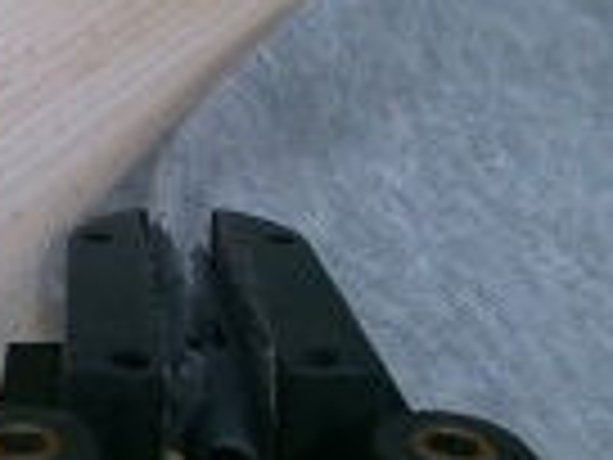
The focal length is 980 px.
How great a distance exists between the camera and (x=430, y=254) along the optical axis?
0.416 ft

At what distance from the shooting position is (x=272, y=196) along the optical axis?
126 millimetres

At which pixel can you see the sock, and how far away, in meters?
(547,137), 0.141 meters

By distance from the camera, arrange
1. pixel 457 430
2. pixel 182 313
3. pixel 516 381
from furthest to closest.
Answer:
pixel 516 381
pixel 182 313
pixel 457 430

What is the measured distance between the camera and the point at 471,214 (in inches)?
5.17

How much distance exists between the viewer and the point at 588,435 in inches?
4.83

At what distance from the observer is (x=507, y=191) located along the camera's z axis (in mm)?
135

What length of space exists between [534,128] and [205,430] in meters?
0.076

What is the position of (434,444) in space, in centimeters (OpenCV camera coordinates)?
(0.9, 1.5, 7.1)

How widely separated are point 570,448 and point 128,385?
65 mm

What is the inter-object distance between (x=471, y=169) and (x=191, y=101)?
4.5cm

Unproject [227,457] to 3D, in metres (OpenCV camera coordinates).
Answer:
(-0.007, 0.019, 0.081)

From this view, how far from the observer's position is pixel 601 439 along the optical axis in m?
0.124

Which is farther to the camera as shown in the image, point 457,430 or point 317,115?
point 317,115

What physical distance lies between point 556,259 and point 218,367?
2.35 inches

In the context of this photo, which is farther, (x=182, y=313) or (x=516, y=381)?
(x=516, y=381)

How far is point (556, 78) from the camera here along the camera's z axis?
145mm

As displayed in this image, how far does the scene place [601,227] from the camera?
0.454 ft
